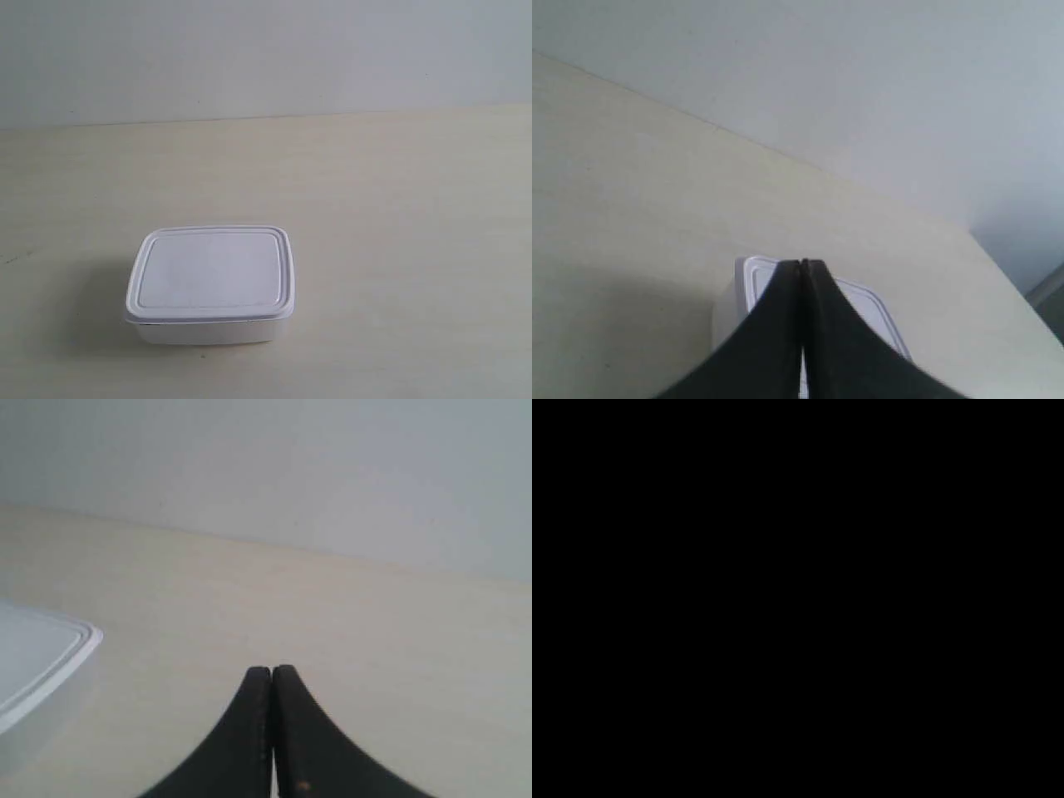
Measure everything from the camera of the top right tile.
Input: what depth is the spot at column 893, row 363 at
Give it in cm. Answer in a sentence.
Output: The spot at column 893, row 363 sits 6.8 cm from the camera.
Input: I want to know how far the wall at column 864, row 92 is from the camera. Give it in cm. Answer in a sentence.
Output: The wall at column 864, row 92 is at a depth of 73.5 cm.
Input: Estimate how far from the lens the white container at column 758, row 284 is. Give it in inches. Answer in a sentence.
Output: Seen from the camera, the white container at column 758, row 284 lies at a depth of 13.9 in.
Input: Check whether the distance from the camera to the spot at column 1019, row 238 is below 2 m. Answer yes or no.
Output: yes
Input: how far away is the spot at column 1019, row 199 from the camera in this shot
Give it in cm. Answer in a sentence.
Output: From where the picture was taken, the spot at column 1019, row 199 is about 104.7 cm away.
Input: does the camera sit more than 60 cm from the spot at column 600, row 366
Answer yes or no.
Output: no
